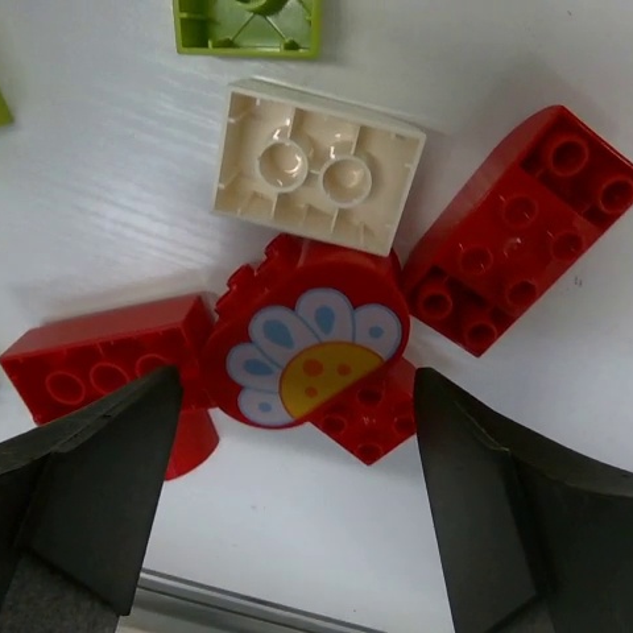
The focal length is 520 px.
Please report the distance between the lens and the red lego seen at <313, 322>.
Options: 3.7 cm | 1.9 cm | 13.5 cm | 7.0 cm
13.5 cm
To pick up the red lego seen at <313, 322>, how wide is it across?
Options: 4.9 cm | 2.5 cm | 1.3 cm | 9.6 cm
4.9 cm
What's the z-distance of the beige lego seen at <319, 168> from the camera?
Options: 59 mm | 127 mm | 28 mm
127 mm
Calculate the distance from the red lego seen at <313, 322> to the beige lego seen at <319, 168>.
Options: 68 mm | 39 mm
39 mm
